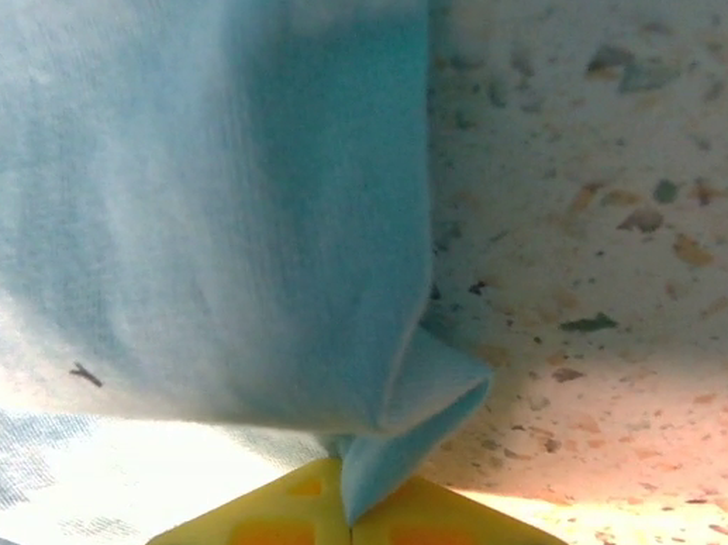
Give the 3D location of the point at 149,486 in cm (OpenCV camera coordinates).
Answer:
(-3.7, 3.7, 9.3)

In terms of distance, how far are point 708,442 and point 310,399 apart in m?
0.051

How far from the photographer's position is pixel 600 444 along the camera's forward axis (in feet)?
0.247

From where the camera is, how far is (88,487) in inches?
3.56

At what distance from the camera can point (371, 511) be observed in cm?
7.1

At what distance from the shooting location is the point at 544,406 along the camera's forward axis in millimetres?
73

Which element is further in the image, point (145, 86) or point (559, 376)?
point (559, 376)

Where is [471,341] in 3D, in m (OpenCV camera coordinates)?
(0.013, 0.008, 0.068)

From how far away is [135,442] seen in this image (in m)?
0.085

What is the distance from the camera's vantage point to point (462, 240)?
2.29 inches

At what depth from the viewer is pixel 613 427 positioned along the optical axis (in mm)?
72

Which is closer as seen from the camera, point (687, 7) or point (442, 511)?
point (687, 7)

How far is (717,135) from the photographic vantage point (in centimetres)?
4.5

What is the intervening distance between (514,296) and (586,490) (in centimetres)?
4.1

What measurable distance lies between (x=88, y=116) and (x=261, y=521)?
52mm

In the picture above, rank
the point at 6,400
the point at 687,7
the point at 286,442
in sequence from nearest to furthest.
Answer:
the point at 687,7 → the point at 6,400 → the point at 286,442

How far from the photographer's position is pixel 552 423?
0.245 feet

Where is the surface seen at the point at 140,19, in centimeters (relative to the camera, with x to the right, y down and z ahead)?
(-1.8, -2.0, 4.3)

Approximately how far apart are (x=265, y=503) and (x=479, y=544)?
2.8 centimetres

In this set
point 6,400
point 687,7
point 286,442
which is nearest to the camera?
point 687,7

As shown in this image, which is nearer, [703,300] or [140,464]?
[703,300]
